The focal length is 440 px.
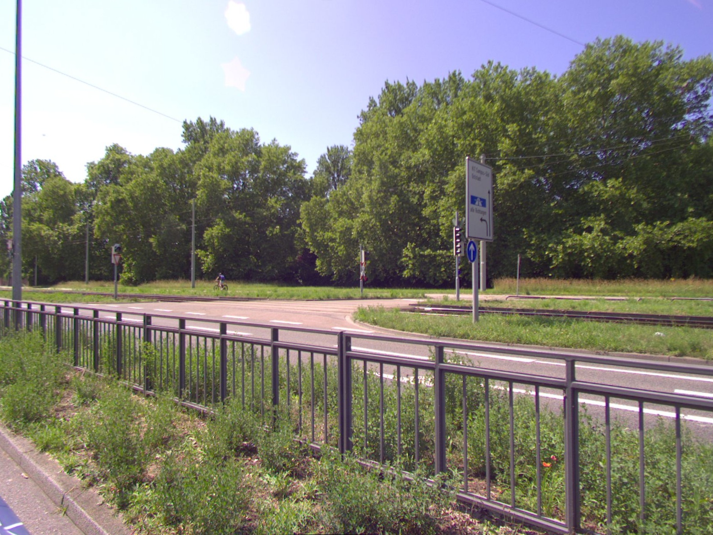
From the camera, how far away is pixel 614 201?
1515 inches

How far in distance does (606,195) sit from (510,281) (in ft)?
40.3

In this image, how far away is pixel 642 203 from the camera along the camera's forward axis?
135 feet

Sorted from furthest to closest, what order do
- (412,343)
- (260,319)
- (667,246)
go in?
(667,246) → (260,319) → (412,343)

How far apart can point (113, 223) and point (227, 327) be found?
5725 centimetres

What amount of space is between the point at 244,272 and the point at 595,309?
162ft

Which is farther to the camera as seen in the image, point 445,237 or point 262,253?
point 262,253

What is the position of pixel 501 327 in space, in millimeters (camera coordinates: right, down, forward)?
(3591, 1456, 11298)

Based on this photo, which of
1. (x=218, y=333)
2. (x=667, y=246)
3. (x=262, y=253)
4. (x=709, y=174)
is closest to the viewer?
(x=218, y=333)

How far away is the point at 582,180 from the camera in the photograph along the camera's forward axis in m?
45.6

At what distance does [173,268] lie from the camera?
209ft

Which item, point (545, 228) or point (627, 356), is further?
point (545, 228)

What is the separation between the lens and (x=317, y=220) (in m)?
52.1

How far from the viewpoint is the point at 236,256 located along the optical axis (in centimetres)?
6396

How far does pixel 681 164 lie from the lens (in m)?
40.9

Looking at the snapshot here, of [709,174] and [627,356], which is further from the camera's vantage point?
[709,174]

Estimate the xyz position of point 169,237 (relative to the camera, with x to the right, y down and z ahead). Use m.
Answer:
(-26.69, -4.15, 61.76)

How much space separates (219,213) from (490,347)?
5615 centimetres

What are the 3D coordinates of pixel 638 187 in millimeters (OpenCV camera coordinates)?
(23653, -6509, 38956)

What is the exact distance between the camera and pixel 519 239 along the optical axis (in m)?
40.8

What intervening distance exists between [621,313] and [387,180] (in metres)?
32.2

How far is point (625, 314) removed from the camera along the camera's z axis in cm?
1715

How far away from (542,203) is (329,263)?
23.3 meters
